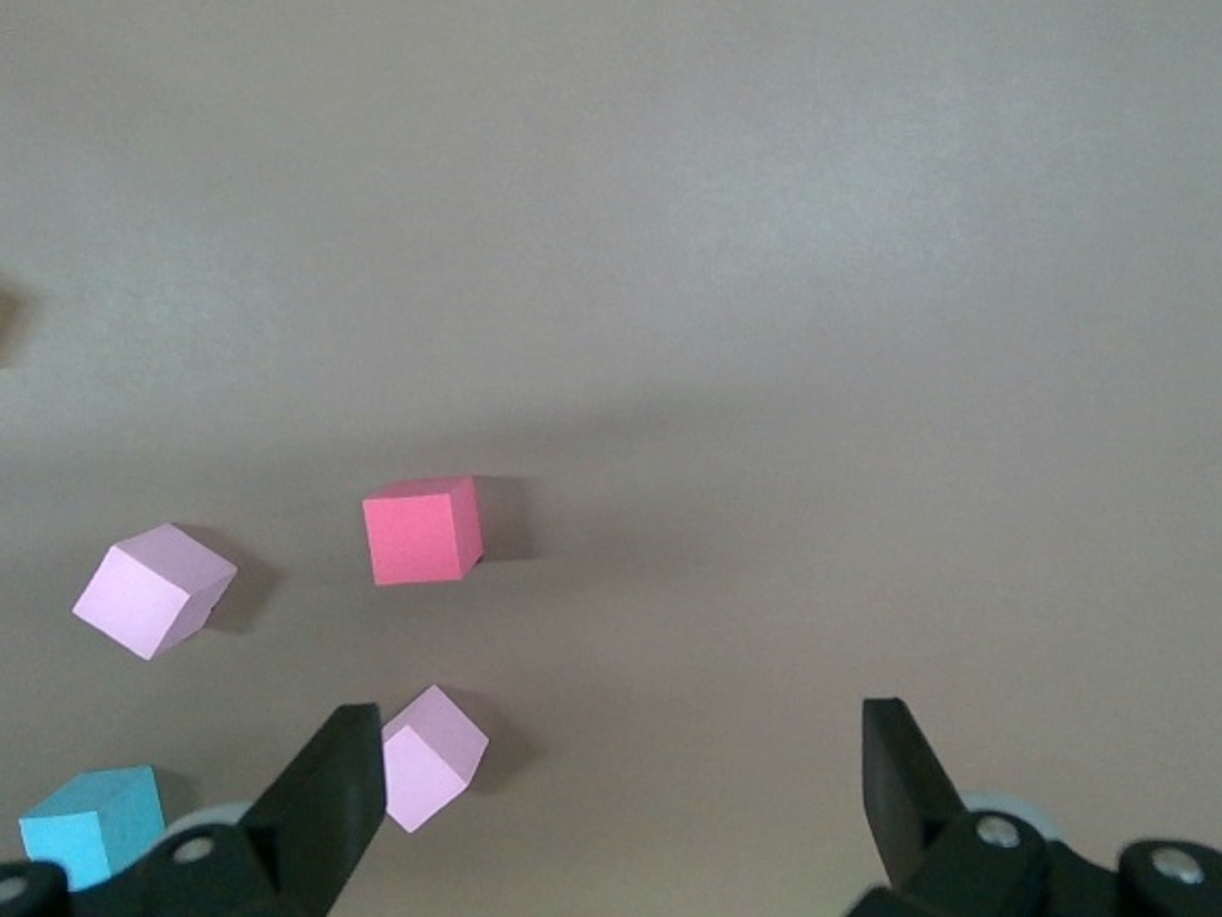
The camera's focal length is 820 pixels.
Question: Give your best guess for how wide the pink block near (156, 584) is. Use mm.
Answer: I'd estimate 77 mm.

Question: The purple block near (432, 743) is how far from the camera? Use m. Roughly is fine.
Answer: Around 0.56 m.

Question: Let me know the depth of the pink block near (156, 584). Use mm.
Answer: Close to 547 mm.

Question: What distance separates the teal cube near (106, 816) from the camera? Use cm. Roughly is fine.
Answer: Estimated at 58 cm.

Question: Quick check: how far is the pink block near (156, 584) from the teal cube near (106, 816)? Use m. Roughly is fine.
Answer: About 0.19 m apart.

